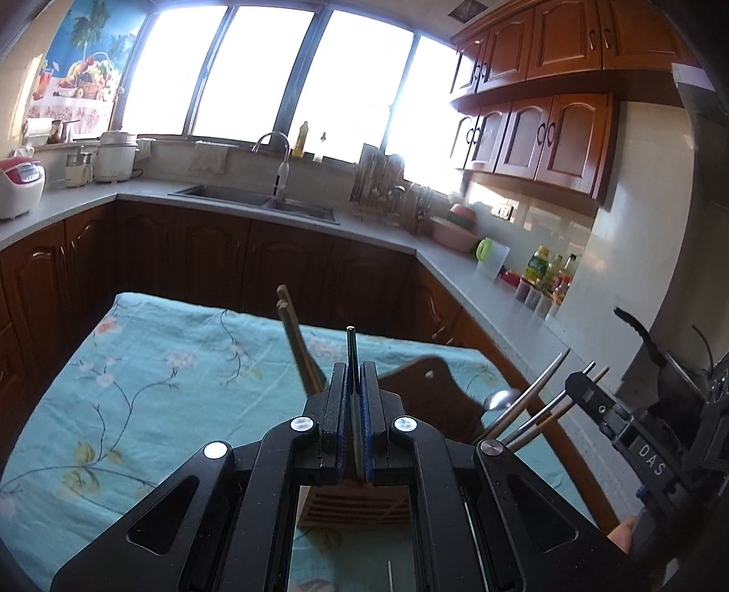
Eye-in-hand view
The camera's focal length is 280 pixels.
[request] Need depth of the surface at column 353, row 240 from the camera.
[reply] 1.15 metres, roughly.
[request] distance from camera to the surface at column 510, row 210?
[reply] Its depth is about 1.33 metres.
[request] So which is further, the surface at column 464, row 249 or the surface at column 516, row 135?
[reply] The surface at column 464, row 249 lies farther out.
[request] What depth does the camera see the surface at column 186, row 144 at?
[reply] Roughly 1.28 metres from the viewpoint.
